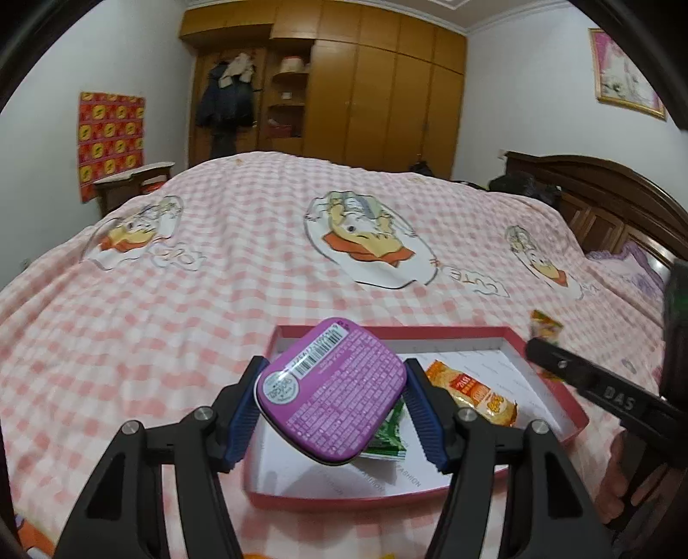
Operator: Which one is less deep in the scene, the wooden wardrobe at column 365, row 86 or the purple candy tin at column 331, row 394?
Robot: The purple candy tin.
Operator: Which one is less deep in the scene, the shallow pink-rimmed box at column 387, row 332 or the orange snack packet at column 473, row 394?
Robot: The orange snack packet.
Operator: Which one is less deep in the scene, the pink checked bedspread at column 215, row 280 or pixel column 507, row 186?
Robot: The pink checked bedspread at column 215, row 280.
